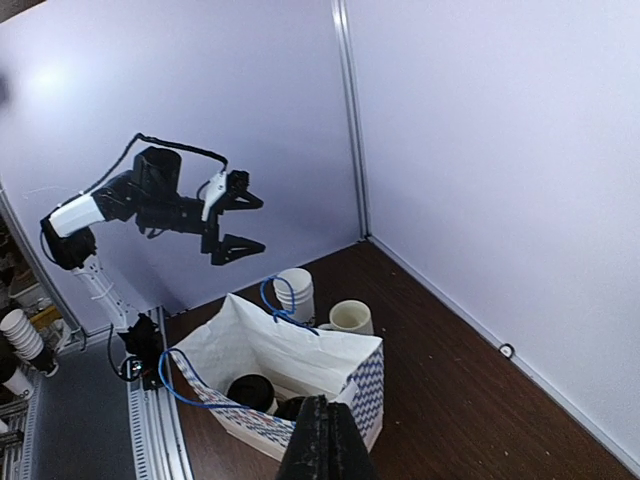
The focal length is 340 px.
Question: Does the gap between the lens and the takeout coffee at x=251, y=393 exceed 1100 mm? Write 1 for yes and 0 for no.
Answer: 0

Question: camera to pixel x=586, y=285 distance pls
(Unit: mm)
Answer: Roughly 461 mm

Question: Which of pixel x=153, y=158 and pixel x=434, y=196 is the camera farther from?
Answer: Pixel x=434, y=196

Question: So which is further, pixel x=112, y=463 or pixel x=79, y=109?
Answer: Pixel x=79, y=109

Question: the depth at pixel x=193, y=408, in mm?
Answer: Roughly 656 mm

